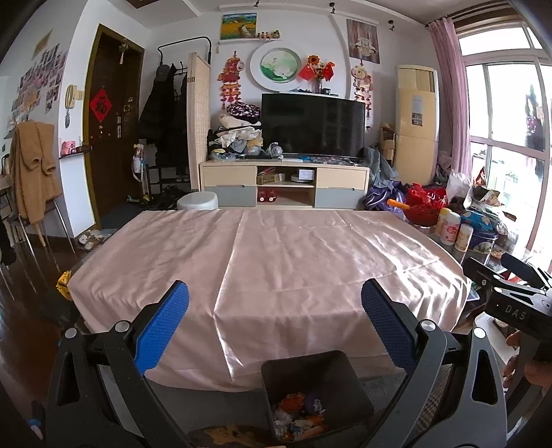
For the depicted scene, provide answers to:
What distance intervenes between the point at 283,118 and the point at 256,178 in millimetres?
696

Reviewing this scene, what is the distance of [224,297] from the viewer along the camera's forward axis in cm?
35.1

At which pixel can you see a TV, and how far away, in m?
[312, 126], 1.936 m

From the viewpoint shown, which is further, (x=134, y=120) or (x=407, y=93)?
(x=134, y=120)

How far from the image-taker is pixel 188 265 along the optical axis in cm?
43.4

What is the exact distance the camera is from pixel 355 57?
68.15 inches

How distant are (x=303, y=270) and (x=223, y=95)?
7.034ft

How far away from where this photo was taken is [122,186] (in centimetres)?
203.7

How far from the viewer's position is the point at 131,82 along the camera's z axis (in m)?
1.66

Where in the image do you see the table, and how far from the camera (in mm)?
(276, 255), 497 mm

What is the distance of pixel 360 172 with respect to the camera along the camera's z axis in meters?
1.71

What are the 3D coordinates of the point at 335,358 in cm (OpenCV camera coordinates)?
(13.4, 31.0, 39.7)

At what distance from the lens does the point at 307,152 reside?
6.609 ft

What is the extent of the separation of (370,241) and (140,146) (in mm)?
2340

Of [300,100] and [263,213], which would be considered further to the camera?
[300,100]

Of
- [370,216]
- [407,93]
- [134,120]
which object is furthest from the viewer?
[134,120]

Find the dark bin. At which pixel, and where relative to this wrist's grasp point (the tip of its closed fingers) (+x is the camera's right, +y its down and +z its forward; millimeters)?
[316, 396], offset (106, 431, 289)

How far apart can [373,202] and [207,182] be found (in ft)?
4.72

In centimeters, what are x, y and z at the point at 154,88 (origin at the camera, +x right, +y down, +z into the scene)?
(-130.9, -143.4, 165.7)

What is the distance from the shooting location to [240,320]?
318mm
